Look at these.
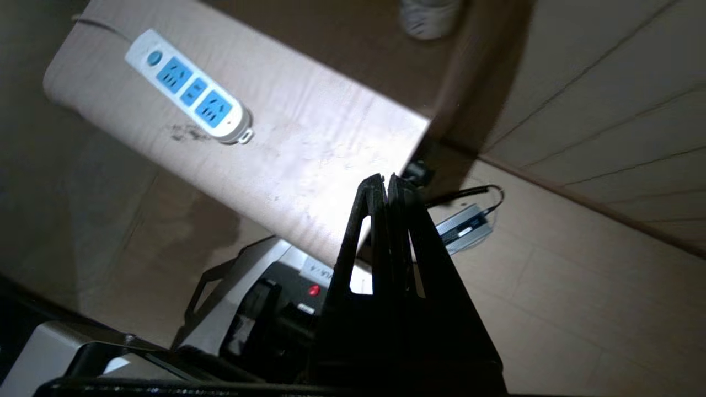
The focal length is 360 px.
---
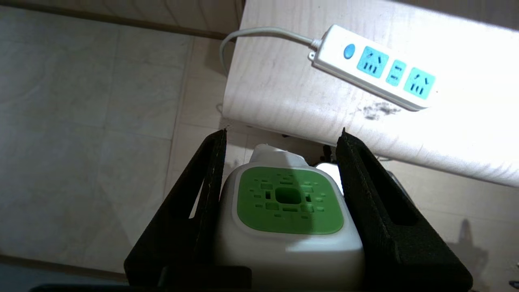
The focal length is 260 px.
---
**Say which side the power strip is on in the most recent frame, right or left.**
right

